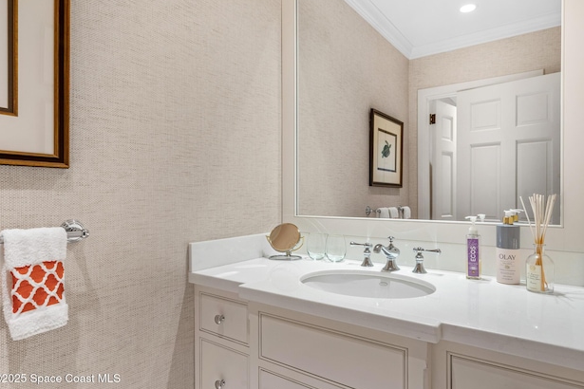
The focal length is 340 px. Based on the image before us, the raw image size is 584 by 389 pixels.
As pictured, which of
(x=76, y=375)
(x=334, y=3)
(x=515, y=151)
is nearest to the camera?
(x=76, y=375)

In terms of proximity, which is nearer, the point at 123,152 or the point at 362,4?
the point at 123,152

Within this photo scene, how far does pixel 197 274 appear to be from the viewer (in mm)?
1230

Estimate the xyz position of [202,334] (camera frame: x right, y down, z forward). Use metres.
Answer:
(-0.32, 0.51, 1.25)

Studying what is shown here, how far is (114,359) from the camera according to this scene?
1047mm

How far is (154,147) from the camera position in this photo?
115 centimetres

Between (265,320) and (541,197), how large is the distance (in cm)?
91

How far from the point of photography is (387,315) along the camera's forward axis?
0.80 metres

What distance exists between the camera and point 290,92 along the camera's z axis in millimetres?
1692

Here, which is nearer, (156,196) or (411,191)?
(156,196)

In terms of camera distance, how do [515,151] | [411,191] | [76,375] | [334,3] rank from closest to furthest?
[76,375] < [515,151] < [411,191] < [334,3]

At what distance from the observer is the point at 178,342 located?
4.02 ft

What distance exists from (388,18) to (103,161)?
121 centimetres

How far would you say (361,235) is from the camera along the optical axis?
4.83 ft

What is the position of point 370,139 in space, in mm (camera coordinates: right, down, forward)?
(340, -235, 1484)

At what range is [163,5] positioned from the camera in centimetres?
118

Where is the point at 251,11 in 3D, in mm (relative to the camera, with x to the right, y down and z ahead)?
(-181, -813, 1535)

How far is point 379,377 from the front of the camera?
0.82 m

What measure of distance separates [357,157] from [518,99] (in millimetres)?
625

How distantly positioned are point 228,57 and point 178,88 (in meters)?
0.30

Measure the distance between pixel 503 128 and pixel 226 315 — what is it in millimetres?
1138

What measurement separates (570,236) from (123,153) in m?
1.40

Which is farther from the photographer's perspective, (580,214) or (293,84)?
(293,84)
